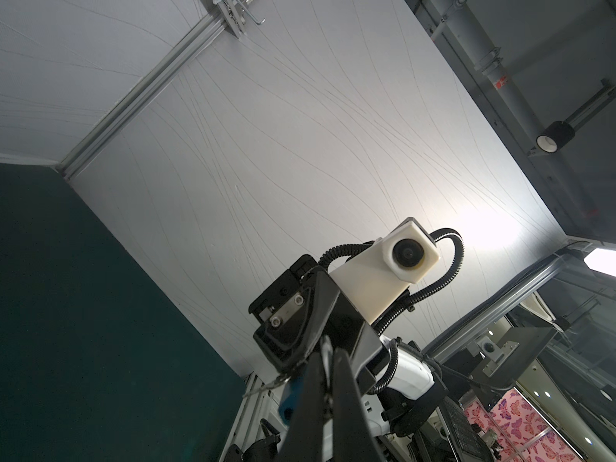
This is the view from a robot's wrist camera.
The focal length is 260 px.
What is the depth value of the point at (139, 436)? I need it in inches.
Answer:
approximately 18 in
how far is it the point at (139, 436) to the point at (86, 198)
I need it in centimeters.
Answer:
approximately 60 cm
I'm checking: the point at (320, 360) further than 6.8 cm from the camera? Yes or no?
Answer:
yes
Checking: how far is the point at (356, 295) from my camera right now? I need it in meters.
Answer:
approximately 0.21 m
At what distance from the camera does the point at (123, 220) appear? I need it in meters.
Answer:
approximately 0.76 m
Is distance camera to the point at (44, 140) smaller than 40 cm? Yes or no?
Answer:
no
